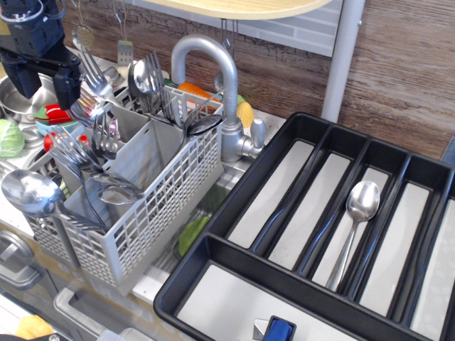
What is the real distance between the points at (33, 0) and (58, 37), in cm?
5.4
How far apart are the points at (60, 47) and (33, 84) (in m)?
0.073
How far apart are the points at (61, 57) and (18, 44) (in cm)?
4.2
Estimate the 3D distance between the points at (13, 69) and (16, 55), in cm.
1.6
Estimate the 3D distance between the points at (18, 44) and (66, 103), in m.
0.073
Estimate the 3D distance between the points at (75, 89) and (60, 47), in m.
0.050
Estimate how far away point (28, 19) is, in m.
0.397
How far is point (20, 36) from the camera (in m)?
0.419
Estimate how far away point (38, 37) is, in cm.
42.1
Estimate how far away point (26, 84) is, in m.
0.482
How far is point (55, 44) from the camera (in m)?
0.448
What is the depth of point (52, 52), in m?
0.440
